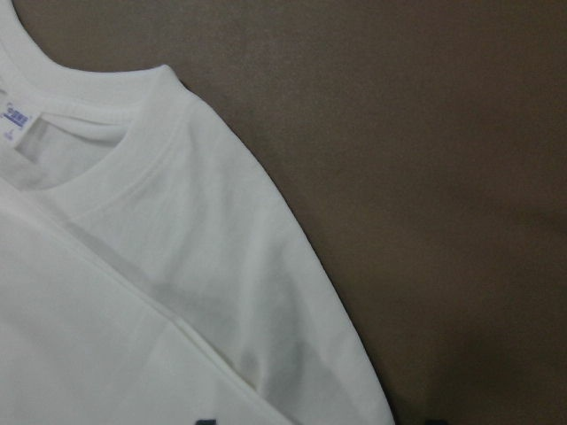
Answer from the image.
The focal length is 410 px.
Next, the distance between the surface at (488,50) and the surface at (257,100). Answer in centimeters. The distance is about 9.4 centimeters.
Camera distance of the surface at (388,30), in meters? The depth is 0.167 meters.
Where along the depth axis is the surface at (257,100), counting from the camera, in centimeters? 18.2 centimeters.
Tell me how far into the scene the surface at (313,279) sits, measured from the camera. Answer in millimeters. Somewhere near 162 millimeters.
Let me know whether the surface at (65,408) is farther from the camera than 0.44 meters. No
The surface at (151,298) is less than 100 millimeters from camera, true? No
